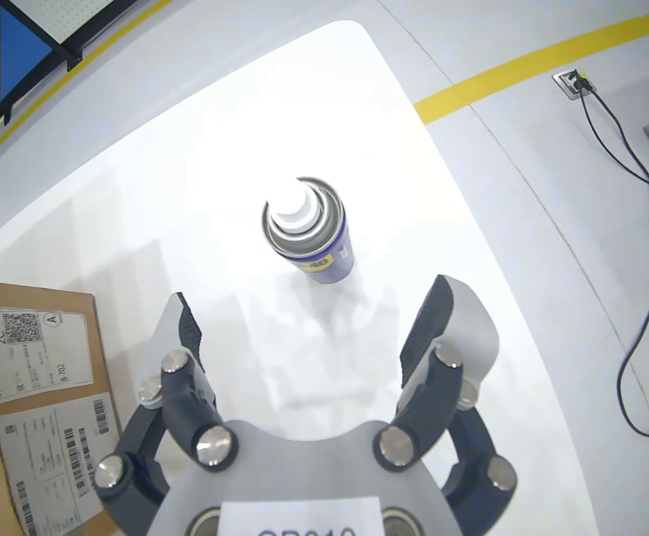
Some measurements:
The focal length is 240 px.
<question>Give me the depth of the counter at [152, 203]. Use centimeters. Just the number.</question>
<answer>26.9</answer>
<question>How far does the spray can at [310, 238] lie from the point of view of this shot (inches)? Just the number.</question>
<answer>4.7</answer>
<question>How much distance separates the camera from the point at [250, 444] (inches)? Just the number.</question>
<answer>2.3</answer>
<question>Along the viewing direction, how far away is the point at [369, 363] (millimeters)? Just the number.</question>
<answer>193</answer>
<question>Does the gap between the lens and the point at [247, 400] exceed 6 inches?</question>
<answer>yep</answer>
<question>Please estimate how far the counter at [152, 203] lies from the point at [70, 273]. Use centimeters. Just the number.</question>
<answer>13.8</answer>
